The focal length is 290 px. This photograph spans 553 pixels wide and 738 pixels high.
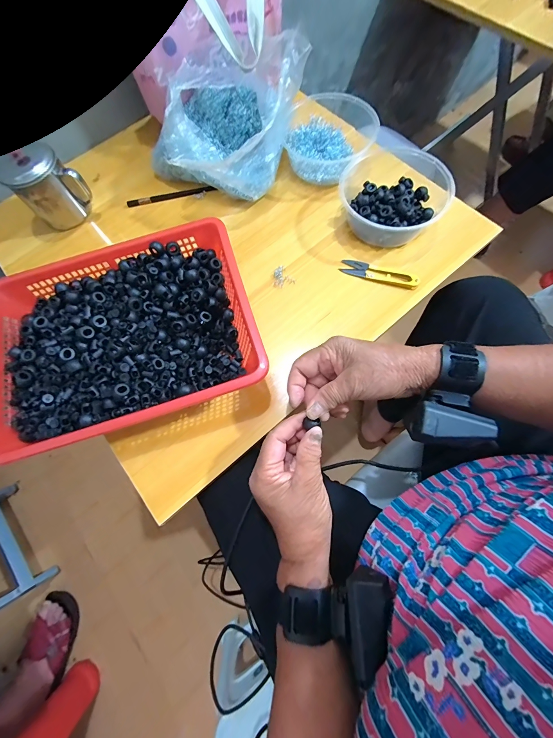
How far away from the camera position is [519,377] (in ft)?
0.80

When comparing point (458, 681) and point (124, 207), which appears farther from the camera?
point (124, 207)

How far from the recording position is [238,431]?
0.36 meters

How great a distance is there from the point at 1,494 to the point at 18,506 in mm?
54

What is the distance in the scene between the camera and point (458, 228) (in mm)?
428

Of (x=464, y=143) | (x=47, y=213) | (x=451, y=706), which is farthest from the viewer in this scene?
(x=464, y=143)

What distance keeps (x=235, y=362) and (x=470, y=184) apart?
49.65 inches

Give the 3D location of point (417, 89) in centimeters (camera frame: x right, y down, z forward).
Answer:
(44.3, -87.5, 91.4)

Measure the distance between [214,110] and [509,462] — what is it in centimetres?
63.1

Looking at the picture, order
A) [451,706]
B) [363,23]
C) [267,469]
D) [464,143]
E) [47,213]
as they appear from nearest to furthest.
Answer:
1. [451,706]
2. [267,469]
3. [47,213]
4. [363,23]
5. [464,143]

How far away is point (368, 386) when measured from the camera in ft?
0.86

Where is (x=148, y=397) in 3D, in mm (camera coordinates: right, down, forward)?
(-136, 30, 311)

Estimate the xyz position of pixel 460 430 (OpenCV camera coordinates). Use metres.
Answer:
(0.156, 0.052, 0.248)

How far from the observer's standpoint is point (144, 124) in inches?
21.15

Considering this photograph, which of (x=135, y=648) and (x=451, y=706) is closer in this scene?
(x=451, y=706)

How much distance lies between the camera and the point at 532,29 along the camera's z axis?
1.813ft

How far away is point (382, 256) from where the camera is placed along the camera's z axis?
0.42 m

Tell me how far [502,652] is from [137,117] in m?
0.80

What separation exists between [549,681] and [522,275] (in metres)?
1.18

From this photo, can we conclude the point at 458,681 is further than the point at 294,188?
No

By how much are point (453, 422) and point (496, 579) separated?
110 millimetres

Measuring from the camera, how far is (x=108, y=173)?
1.649 ft

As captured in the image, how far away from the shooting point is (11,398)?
1.076 ft
